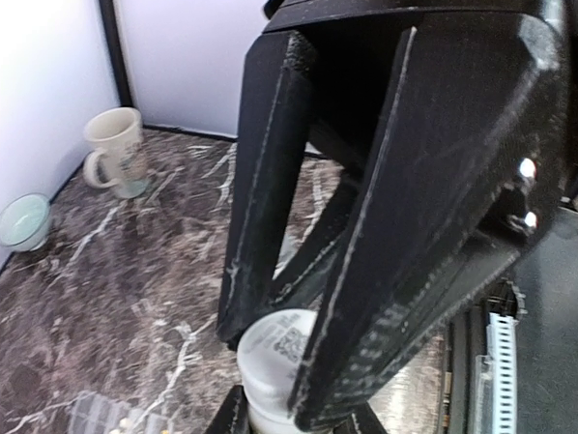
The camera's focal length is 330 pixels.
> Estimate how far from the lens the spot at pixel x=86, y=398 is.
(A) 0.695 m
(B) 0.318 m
(B) 0.318 m
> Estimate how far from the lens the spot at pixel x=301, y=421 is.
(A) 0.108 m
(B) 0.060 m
(B) 0.060 m
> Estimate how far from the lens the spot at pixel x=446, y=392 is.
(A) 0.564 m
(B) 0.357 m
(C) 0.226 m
(B) 0.357 m
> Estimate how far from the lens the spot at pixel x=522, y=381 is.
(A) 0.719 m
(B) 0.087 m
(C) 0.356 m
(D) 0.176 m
(C) 0.356 m
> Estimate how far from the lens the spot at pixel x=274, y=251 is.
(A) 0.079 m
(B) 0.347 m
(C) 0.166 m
(A) 0.079 m
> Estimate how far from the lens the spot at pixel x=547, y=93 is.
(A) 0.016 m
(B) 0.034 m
(B) 0.034 m
